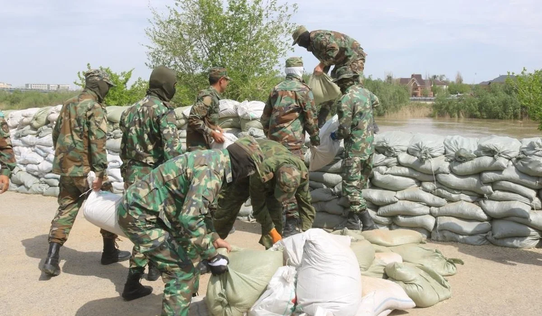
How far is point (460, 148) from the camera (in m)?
5.570
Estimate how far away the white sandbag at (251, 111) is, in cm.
671.5
